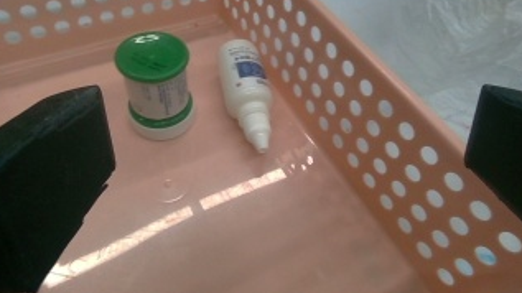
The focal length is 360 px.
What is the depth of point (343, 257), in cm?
19.4
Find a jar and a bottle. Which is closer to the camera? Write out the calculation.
Jar: at (152, 88), depth ≈ 18.9 cm
Bottle: at (246, 91), depth ≈ 22.0 cm
Comparison: 18.9 < 22.0
Closer: jar
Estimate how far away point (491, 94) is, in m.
0.078
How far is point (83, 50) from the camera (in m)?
0.261
